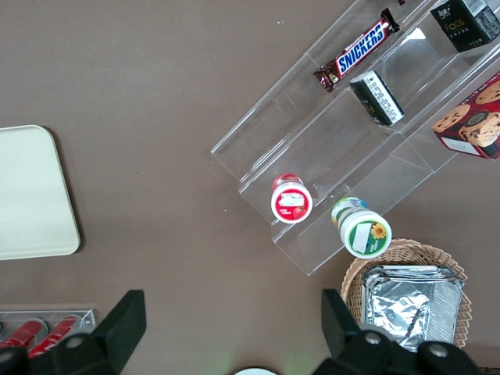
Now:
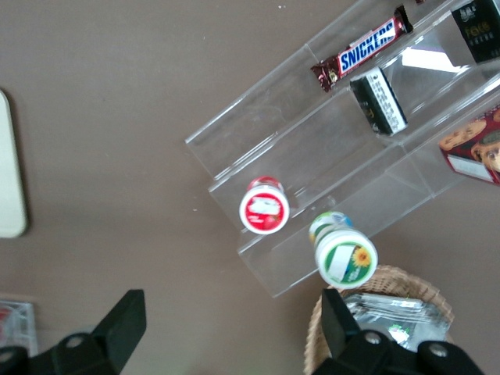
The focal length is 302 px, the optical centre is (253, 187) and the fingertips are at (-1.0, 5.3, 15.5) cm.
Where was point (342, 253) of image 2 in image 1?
[362, 230]
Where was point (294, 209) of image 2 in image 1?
[316, 199]
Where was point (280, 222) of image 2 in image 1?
[306, 211]
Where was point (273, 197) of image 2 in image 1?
[298, 191]
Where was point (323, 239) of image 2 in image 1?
[345, 221]
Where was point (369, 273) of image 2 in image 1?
[386, 244]
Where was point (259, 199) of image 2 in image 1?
[286, 194]
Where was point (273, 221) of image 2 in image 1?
[300, 211]
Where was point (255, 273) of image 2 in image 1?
[290, 257]
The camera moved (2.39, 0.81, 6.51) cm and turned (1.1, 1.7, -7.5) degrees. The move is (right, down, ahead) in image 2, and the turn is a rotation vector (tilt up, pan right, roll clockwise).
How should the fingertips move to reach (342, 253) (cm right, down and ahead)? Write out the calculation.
Same point in image 1: (362, 230)
Lens distortion: small
Corrected for the turn = (362, 230) rotated by (-1.1, -1.7, 7.5) degrees = (345, 249)
Parallax in y = 249 - 253 = -4 px, too small to triangulate
Depth by eye ≈ 27.8 cm
Right of the camera = (x - centre x) · depth / focal length = (342 - 253) · 27.8 / 302 = 8.2 cm
Down from the camera = (y - centre y) · depth / focal length = (253 - 187) · 27.8 / 302 = 6.1 cm
Offset = (right, down, depth) - fingertips = (8.2, 6.1, 27.8) - (-1.0, 5.3, 15.5) = (9.2, 0.8, 12.3) cm
Between the fingers? no
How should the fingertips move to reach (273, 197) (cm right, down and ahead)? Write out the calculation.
Same point in image 1: (298, 191)
Lens distortion: small
Corrected for the turn = (298, 191) rotated by (-1.1, -1.7, 7.5) degrees = (288, 202)
Parallax in x = 288 - 273 = 15 px
Pixels from centre = 288 - 253 = 35 px
Depth = (focal length · move right - pixels from centre · move ahead) / parallax = (302 · 2.39 - 35 · 6.51) / 15 = (721.78 - 227.85) / 15 = 493.93 / 15 = 32.9 cm
Right of the camera = (x - centre x) · depth / focal length = (273 - 253) · 32.9 / 302 = 2.2 cm
Down from the camera = (y - centre y) · depth / focal length = (197 - 187) · 32.9 / 302 = 1.1 cm
Offset = (right, down, depth) - fingertips = (2.2, 1.1, 32.9) - (-1.0, 5.3, 15.5) = (3.2, -4.2, 17.4) cm
Between the fingers? no
